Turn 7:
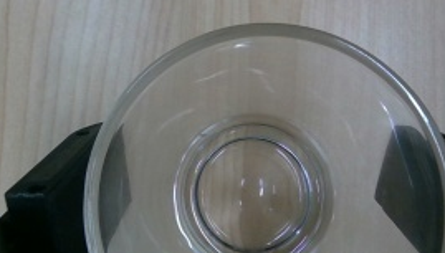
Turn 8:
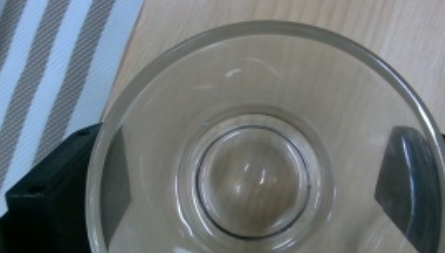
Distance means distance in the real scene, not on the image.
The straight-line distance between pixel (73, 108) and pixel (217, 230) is ninety-three millimetres.
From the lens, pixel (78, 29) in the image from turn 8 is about one hundred eighty-one millimetres away.
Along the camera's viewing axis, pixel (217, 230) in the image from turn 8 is one hundred fifty-two millimetres out.
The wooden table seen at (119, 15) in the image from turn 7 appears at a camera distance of one hundred sixty-eight millimetres.
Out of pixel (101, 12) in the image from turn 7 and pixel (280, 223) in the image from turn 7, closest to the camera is pixel (280, 223) in the image from turn 7.
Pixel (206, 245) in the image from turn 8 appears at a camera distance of one hundred fifty millimetres.
